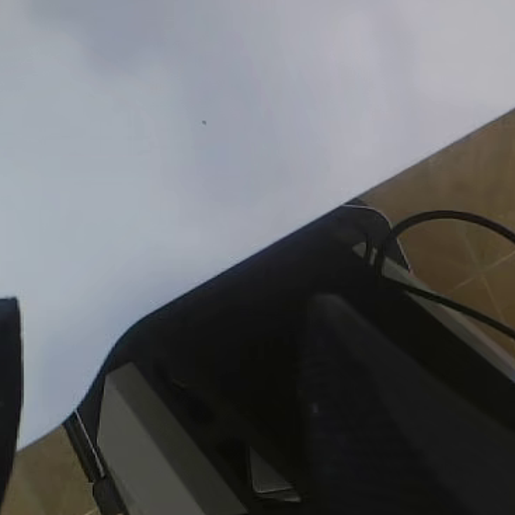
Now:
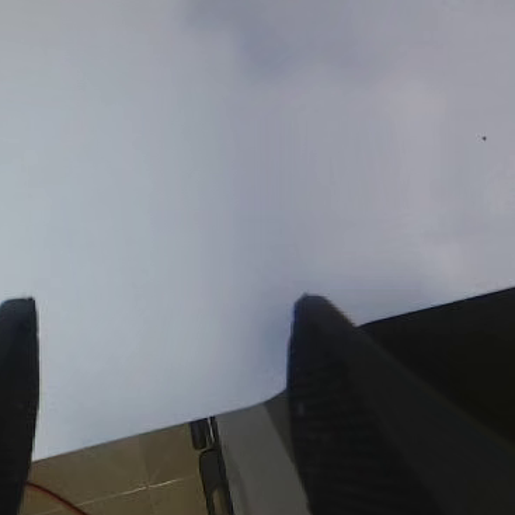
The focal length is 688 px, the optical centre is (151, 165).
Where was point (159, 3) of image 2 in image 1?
out of view
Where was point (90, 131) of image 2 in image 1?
out of view
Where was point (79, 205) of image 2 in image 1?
out of view
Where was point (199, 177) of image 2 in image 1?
out of view
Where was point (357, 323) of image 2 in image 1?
[132, 323]
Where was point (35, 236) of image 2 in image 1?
out of view
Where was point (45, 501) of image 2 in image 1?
out of view
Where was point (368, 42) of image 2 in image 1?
[78, 56]
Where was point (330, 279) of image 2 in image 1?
[97, 289]
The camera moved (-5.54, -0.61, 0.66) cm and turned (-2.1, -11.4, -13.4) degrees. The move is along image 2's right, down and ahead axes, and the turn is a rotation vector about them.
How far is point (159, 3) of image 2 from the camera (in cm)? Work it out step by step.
Match in image 1: out of view, so can't triangulate
Depth by eye ≈ 31.5 cm
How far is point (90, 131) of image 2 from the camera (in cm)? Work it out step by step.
Match in image 1: out of view, so can't triangulate
Depth by eye ≈ 31.6 cm
